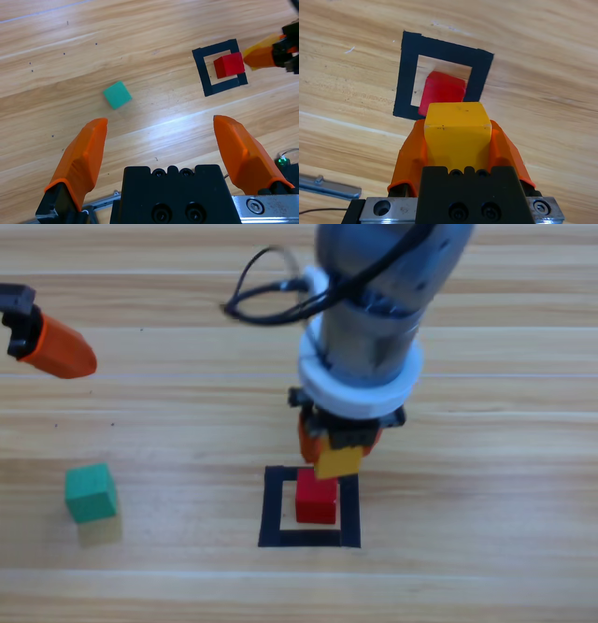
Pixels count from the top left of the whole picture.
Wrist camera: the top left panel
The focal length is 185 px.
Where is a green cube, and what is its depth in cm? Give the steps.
Location: (117, 94)
Edge pixels: (111, 85), (123, 104)
Size in the image = √((123 - 111)² + (104 - 85)²) = 22 px
Real size ≈ 4.2 cm
Distance = focal length · real size / size in the image = 185 · 4.2 / 22 = 35.3 cm
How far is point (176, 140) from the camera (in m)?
0.387
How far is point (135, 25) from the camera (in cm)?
37.8
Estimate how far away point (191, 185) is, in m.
0.073
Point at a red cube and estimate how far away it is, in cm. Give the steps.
Location: (229, 65)
Edge pixels: (226, 55), (231, 76)
Size in the image = √((231 - 226)² + (76 - 55)²) = 22 px
Real size ≈ 4.1 cm
Distance = focal length · real size / size in the image = 185 · 4.1 / 22 = 34.5 cm
